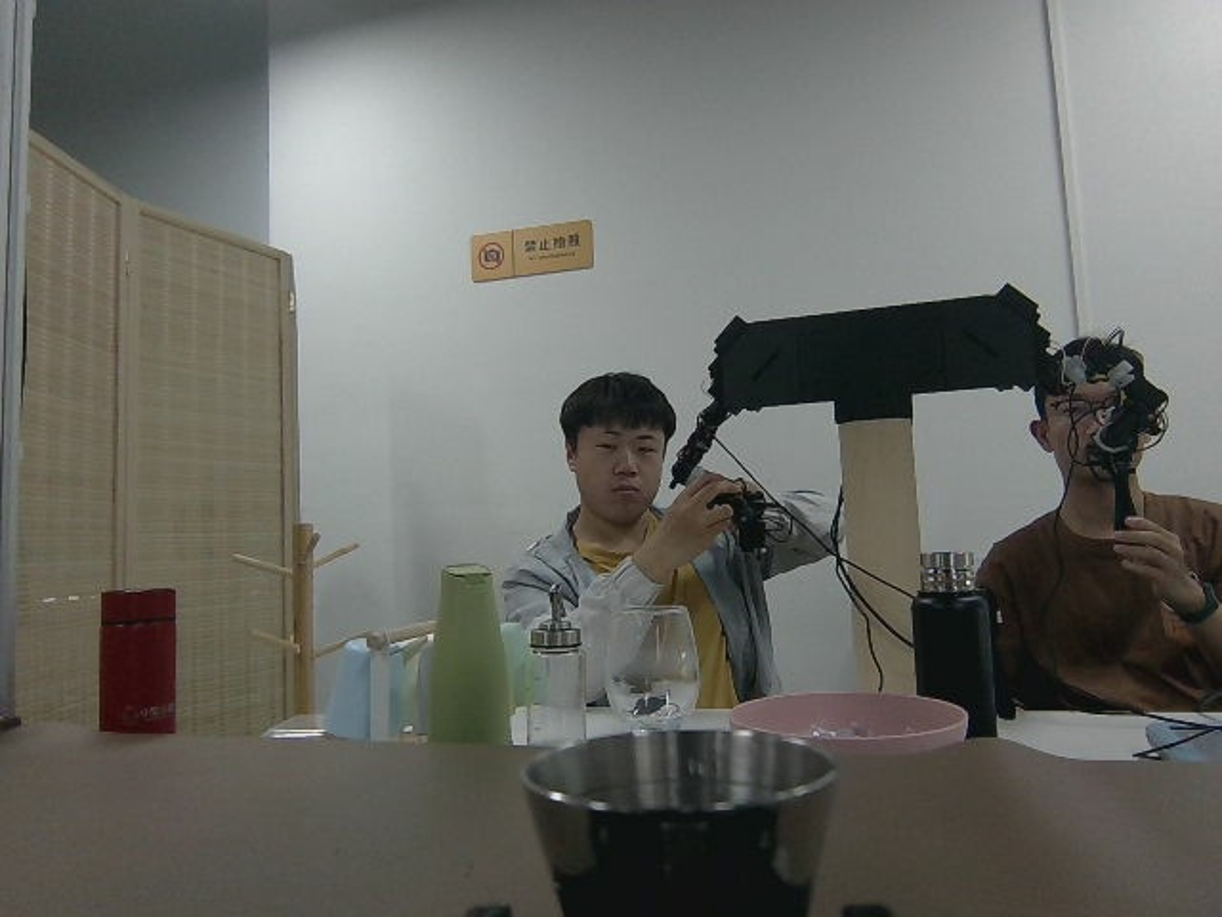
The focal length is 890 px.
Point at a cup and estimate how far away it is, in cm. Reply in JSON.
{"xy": [655, 822], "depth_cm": 11.3}
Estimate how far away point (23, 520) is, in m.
1.398
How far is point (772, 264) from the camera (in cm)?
255.9
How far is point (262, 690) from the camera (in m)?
1.910
